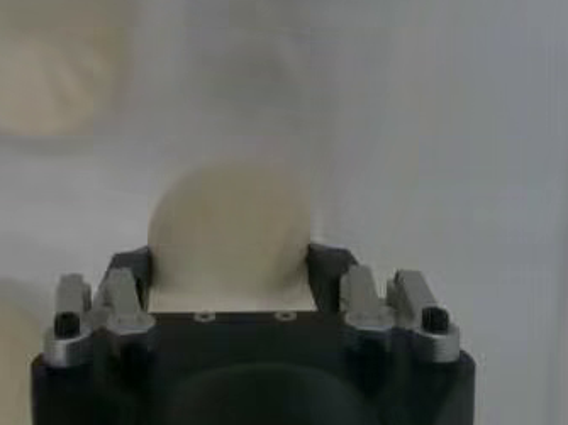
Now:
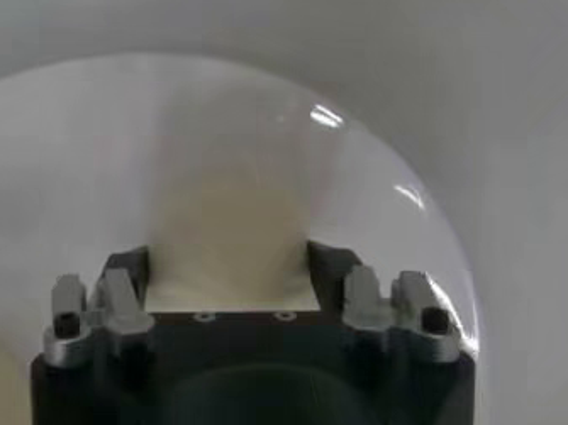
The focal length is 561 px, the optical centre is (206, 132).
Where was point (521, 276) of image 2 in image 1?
[357, 88]
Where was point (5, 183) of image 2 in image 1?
out of view
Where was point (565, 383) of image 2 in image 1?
[404, 191]
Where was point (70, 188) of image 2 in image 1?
out of view
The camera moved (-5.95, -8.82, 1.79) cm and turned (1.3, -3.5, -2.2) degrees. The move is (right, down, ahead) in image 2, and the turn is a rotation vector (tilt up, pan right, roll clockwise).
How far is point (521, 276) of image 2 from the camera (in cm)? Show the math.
In image 1: (357, 88)
Lens distortion: small
Corrected for the turn = (357, 88) rotated by (-1.3, 3.5, 2.2) degrees = (396, 107)
Parallax in y = 107 - 276 = -169 px
Pixels from centre = 107 - 132 = -25 px
Depth = (focal length · move down - pixels from centre · move ahead) / parallax = (561 · (-8.82) - (-25) · 1.79) / (-169) = (-4948.02 - (-44.75)) / (-169) = -4903.27 / (-169) = 29.0 cm
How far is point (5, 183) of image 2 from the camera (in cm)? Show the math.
In image 1: out of view, so can't triangulate
Depth by eye ≈ 22.0 cm
